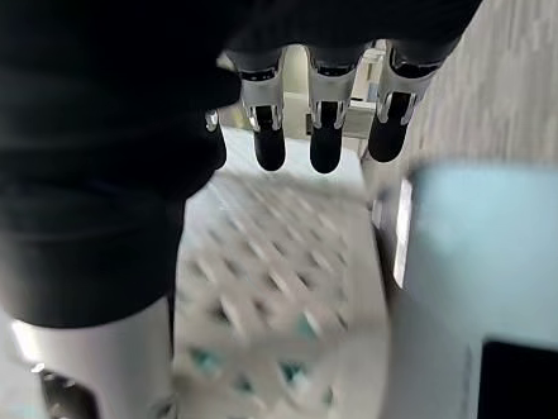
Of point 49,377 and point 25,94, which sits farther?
point 49,377

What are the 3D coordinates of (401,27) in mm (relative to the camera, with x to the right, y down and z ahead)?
(24, -36, 85)

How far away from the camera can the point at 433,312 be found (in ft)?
0.480

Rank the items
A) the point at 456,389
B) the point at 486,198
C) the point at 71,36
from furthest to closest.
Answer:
the point at 486,198 > the point at 456,389 > the point at 71,36

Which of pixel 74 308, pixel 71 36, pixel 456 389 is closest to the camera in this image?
pixel 71 36

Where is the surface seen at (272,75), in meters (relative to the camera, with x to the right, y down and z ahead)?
(-0.002, -0.047, 0.150)

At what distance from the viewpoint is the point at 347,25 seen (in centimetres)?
8.2

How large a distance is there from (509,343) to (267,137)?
12.1cm

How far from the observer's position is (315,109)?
0.554 feet

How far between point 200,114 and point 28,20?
25mm

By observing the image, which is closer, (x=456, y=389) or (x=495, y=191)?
(x=456, y=389)

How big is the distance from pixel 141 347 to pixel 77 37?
5.6 cm

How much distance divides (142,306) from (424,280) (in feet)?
0.367

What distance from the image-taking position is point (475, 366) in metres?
0.138

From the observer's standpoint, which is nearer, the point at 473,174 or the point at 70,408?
the point at 70,408

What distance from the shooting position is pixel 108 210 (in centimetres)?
6.2

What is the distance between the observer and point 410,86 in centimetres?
14.3

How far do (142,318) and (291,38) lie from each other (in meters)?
0.061

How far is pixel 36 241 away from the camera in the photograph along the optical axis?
63mm

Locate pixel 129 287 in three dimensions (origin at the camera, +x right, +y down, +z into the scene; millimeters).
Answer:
(-27, 14, 72)

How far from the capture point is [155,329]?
81 mm

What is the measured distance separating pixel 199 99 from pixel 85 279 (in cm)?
3.5

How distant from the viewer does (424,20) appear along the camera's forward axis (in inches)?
3.28
